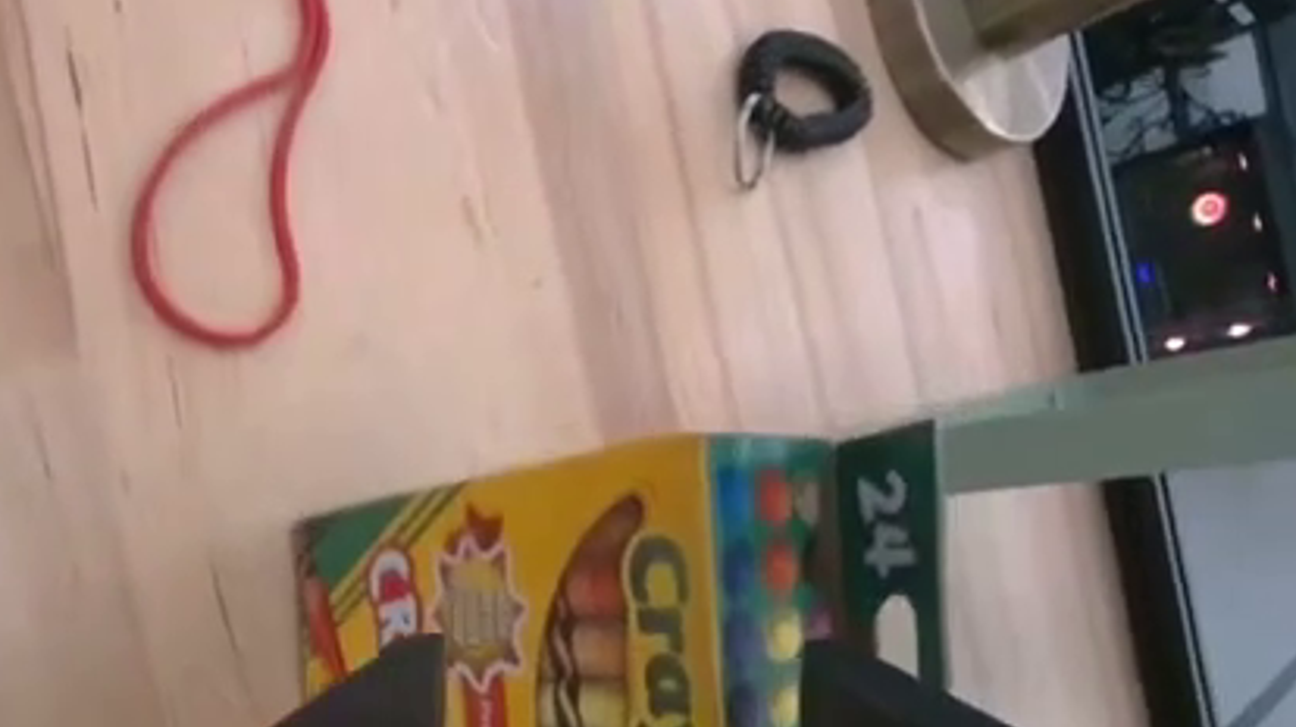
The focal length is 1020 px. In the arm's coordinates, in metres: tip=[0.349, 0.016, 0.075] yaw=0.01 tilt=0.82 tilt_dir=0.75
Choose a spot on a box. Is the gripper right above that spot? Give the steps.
Box: at (599, 571)
Going straight down, the gripper lands at: (285, 667)
Gap right in the picture ≈ 0.005 m
Gap up in the picture ≈ 0.012 m
Picture right, in the arm's axes = (cos(yaw), sin(yaw)) = (cos(0.01), sin(0.01)) = (1.000, 0.010)
Picture up, in the arm's axes = (-sin(yaw), cos(yaw)) = (-0.010, 1.000)
Move = gap right × picture right + gap up × picture up = 0.005 × (1.000, 0.010) + 0.012 × (-0.010, 1.000) = (0.005, 0.012) m
Target = tip + move = (0.349, 0.016) + (0.005, 0.012) = (0.354, 0.028) m
Length of the move = √(0.005² + 0.012²) = 0.013 m
Lined up (within 0.02 m)? 0.013 < 0.02, so yes
